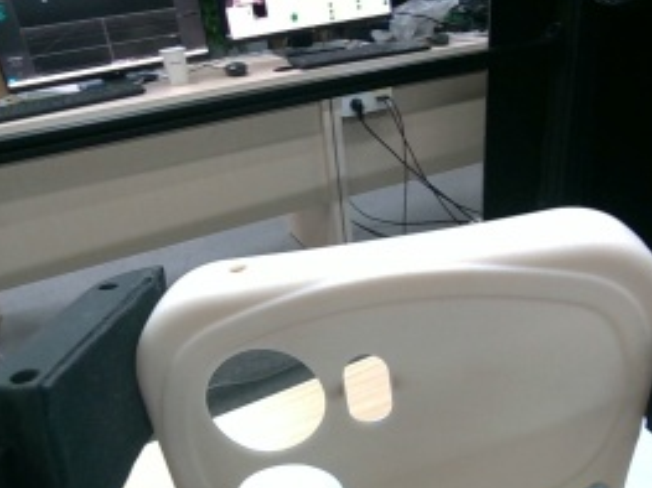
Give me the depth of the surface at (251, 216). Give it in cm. I'd say 171.1cm.
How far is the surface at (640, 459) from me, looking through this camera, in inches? Around 14.6in.
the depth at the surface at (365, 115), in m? Maybe 1.648m.
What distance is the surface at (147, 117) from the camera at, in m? About 0.969m from the camera.
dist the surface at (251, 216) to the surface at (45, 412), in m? Close to 1.662m.
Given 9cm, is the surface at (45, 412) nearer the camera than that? Yes
